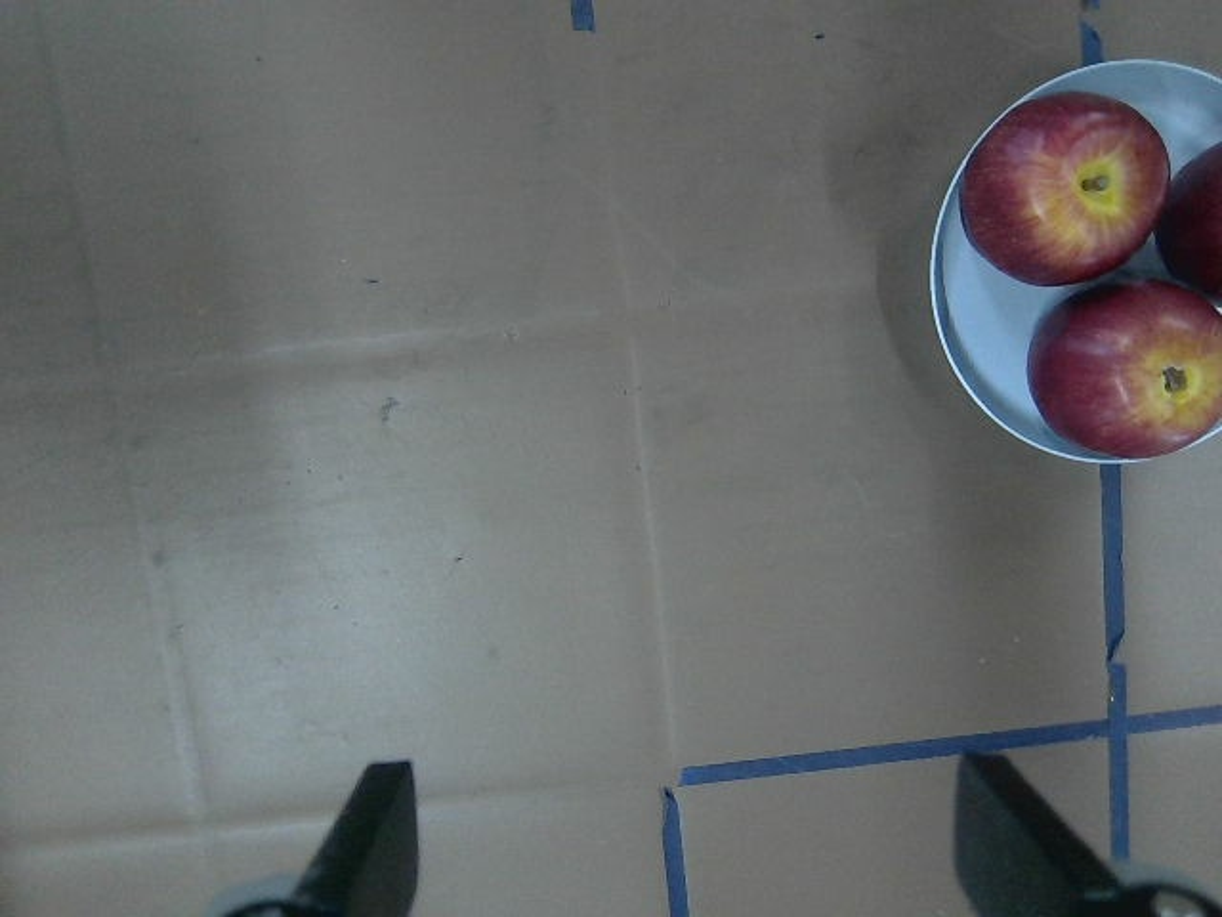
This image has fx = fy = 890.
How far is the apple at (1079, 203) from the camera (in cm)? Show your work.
Physical size ~ 7.7 cm
Edges: (997, 121), (1131, 255)
Apparent size = sqrt((1131 - 997)**2 + (255 - 121)**2) = 190 px
Distance from the camera = focal length * physical size / apparent size = 890 * 7.7 / 190 = 36.1 cm
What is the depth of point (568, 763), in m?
0.455
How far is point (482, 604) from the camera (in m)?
0.443
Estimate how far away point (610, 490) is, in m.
0.436
